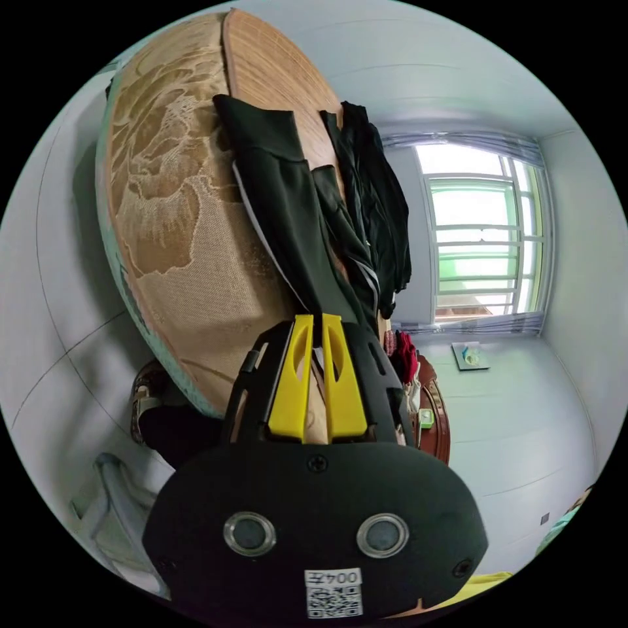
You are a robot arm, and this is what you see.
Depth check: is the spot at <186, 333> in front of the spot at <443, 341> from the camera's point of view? Yes.
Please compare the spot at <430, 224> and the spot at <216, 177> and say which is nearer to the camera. Comparing the spot at <430, 224> with the spot at <216, 177>, the nearer to the camera is the spot at <216, 177>.
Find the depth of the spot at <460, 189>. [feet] Seen from the camera, the spot at <460, 189> lies at a depth of 5.5ft.
